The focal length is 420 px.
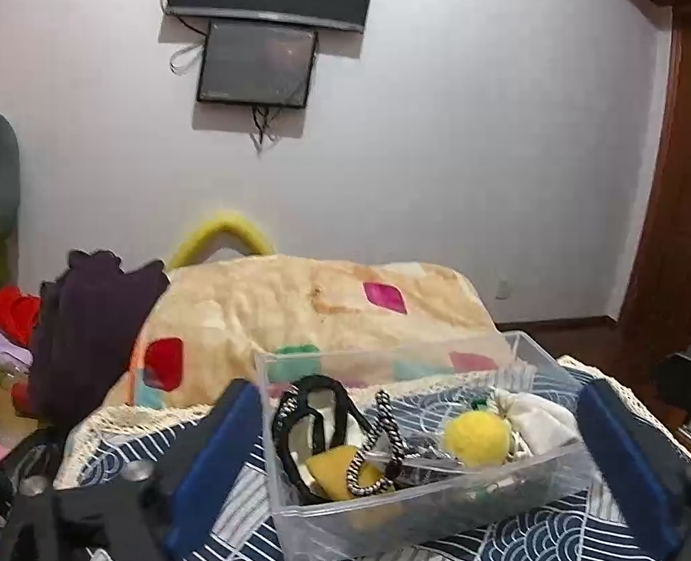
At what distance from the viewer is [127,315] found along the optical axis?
2.262 feet

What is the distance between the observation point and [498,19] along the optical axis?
1443 mm

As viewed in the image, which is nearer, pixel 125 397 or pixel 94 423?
pixel 94 423

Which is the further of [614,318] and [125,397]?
[614,318]

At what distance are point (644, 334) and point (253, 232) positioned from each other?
208.8 cm

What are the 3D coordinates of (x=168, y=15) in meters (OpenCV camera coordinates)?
(-0.684, -0.923, 1.197)

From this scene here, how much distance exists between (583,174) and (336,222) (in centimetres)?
125.9

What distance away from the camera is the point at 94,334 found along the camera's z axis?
2.038 ft

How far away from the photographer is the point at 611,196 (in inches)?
75.07

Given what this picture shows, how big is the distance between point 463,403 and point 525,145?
1.63 m

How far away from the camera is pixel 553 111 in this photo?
165.4cm

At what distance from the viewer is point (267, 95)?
4.357ft

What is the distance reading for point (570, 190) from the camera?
1831 millimetres

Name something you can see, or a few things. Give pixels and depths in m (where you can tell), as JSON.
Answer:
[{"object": "white cloth pouch", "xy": [547, 416], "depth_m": 0.251}, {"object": "clear plastic box", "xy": [311, 539]}, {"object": "yellow pom-pom ball", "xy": [475, 436], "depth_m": 0.251}, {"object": "black strap", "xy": [311, 416], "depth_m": 0.294}, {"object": "black-and-white cord", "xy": [383, 457]}]

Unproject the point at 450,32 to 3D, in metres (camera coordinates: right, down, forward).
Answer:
(0.384, -0.995, 1.435)

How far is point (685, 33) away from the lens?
56.99 inches

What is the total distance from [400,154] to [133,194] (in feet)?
3.42

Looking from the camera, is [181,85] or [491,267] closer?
[181,85]
